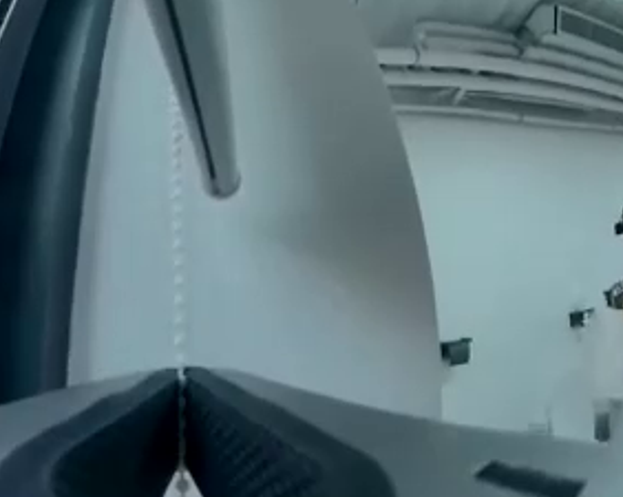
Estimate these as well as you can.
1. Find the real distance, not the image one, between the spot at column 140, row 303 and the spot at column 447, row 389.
Approximately 212.2 cm.
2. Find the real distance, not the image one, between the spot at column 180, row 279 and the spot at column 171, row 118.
Approximately 11.9 cm.
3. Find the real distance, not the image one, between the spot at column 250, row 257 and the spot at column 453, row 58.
Approximately 214.5 cm.
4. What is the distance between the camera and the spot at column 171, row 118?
About 21.2 cm from the camera.
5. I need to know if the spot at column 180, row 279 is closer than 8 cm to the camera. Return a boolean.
False
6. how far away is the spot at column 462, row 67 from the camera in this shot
The camera is 188.2 cm from the spot at column 462, row 67.
